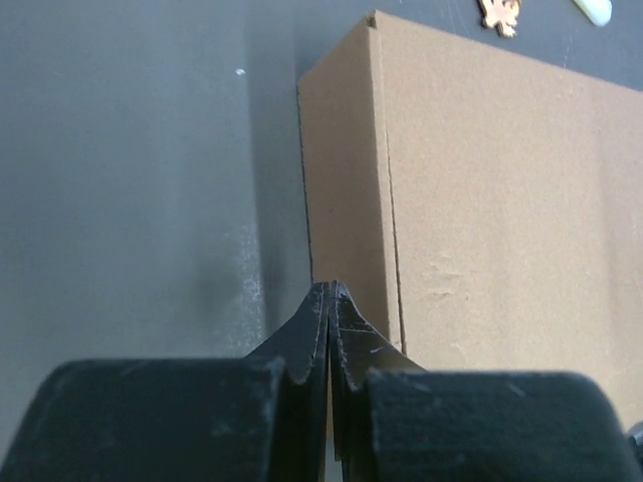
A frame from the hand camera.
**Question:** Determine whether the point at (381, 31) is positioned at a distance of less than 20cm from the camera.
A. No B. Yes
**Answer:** B

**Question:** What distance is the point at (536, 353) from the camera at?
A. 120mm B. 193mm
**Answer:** B

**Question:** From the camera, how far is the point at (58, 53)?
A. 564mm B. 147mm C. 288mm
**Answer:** B

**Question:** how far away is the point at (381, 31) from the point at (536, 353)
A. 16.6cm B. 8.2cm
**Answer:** A

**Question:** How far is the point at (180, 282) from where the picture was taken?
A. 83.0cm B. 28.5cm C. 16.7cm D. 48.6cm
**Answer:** C

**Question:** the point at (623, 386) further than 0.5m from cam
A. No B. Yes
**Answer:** A

